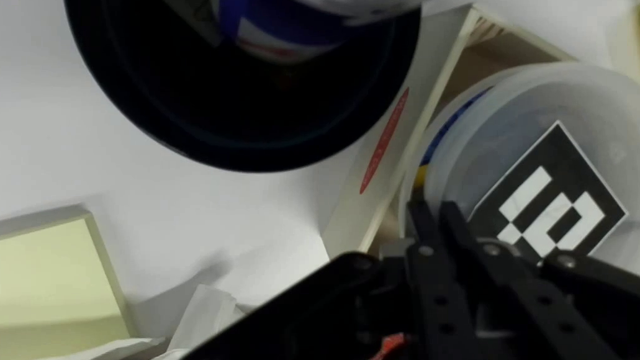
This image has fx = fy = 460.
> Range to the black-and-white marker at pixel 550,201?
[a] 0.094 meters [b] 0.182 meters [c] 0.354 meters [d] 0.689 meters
b
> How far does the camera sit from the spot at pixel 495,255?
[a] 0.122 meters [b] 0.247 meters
a
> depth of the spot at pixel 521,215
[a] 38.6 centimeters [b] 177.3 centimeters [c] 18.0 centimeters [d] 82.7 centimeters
c
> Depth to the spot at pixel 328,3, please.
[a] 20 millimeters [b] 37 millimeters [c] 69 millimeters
c
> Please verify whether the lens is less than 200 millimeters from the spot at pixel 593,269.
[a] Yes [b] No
a
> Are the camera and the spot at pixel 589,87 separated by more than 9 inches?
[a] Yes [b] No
b
